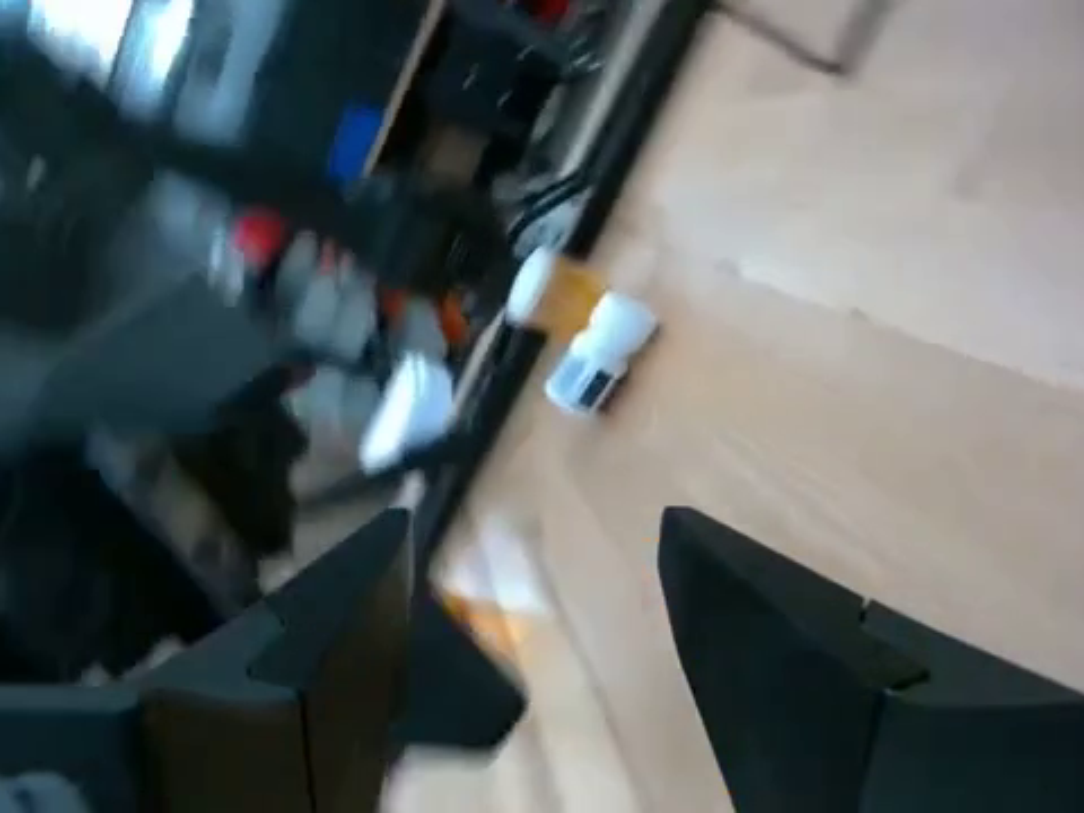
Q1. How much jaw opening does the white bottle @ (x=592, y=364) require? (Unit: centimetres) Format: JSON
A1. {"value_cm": 3.2}

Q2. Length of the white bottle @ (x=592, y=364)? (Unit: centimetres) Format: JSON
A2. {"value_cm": 7.1}

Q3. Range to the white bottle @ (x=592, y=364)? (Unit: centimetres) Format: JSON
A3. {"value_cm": 40.7}

